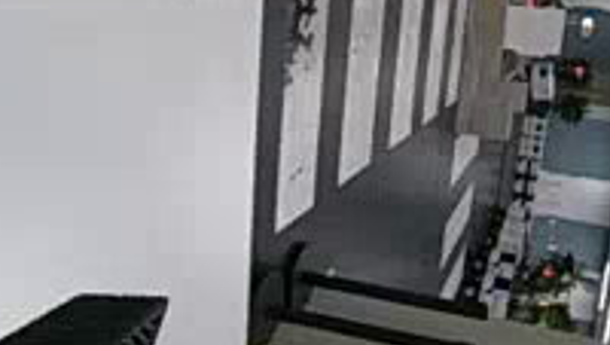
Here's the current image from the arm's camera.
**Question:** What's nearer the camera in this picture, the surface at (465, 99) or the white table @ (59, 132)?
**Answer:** The white table @ (59, 132)

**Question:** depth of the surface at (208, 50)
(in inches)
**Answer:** Approximately 25.5 in

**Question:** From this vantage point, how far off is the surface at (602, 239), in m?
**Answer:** Approximately 13.334 m

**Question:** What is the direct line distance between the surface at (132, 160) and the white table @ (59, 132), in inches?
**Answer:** Approximately 3.5 in

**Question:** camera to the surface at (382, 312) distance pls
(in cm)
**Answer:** Approximately 333.1 cm

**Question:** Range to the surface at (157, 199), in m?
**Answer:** Approximately 0.613 m

